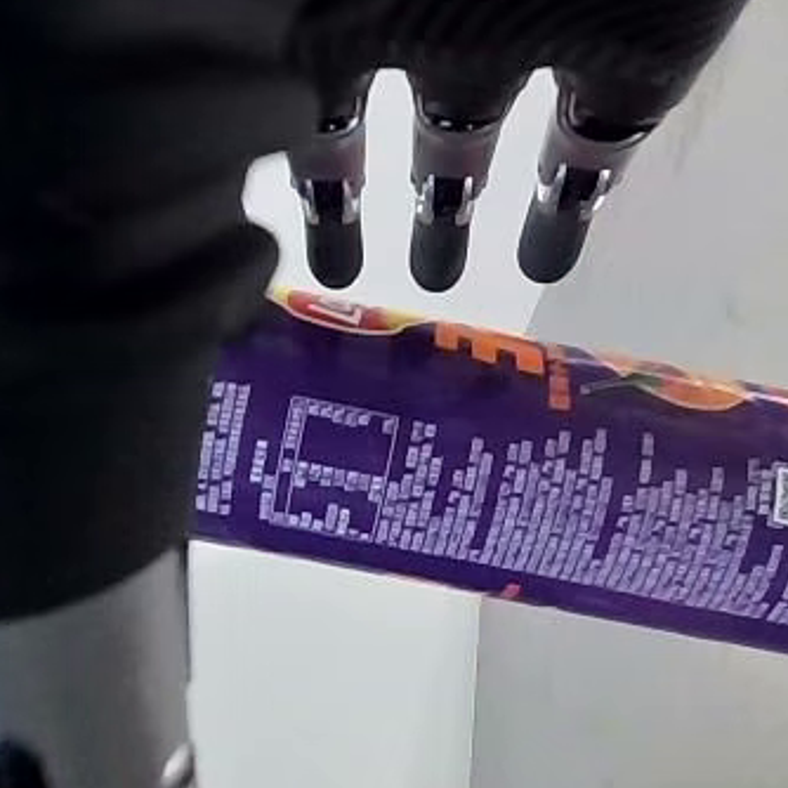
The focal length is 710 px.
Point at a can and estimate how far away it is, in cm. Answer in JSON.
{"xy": [515, 468], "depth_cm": 14.8}
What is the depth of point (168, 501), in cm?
6.3
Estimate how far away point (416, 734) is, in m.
0.637
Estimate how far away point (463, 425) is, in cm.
14.8
